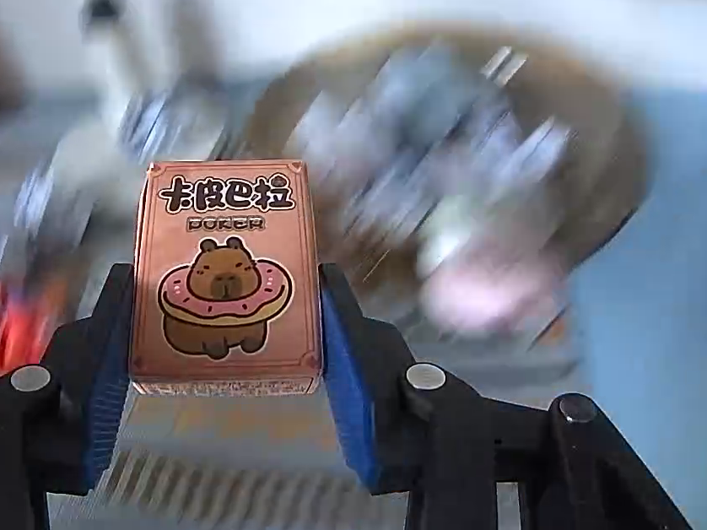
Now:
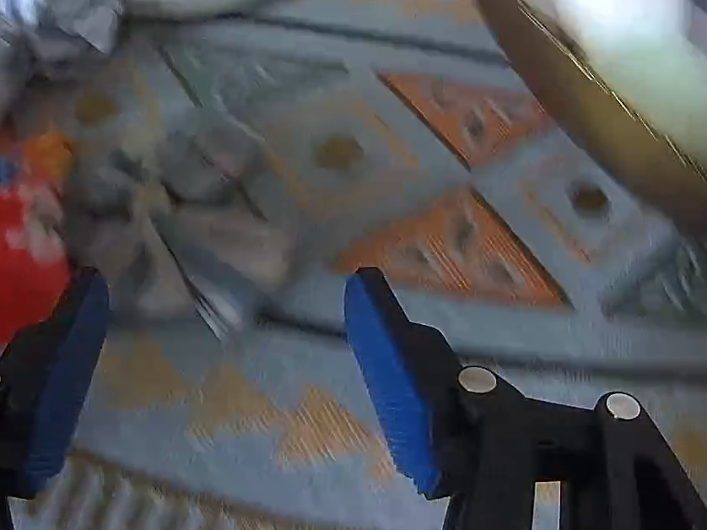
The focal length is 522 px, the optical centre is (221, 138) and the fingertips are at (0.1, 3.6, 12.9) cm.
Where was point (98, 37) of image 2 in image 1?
[75, 235]
